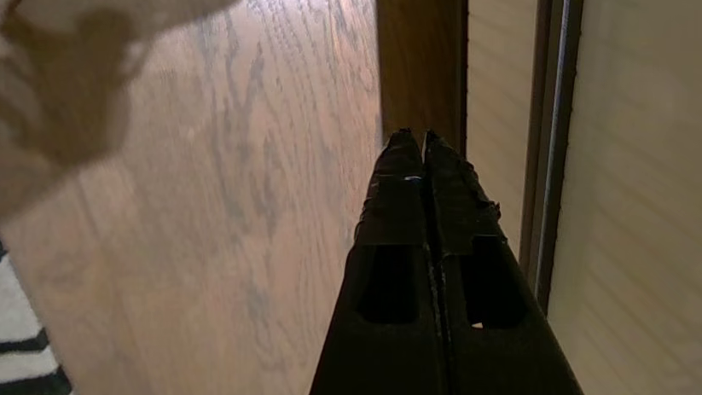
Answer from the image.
Q: camera to point x=504, y=16 distance pls
[A] 74 cm
[B] 36 cm
[C] 17 cm
[D] 152 cm
A: [B] 36 cm
Q: Is the distance from the camera to point x=660, y=294 greater than the distance to point x=217, y=55?
[A] No
[B] Yes
A: [A] No
Q: Depth reading at point x=73, y=211?
[A] 439 cm
[B] 219 cm
[C] 110 cm
[D] 55 cm
A: [D] 55 cm
Q: In this picture, how far from the camera is point x=548, y=153?
[A] 45 cm
[B] 30 cm
A: [B] 30 cm
Q: How far is point x=235, y=185 from where the picture was taken?
[A] 121 cm
[B] 58 cm
A: [B] 58 cm
Q: For the log: distance between point x=682, y=138 and point x=504, y=16?
[A] 68 cm
[B] 17 cm
[C] 34 cm
A: [B] 17 cm
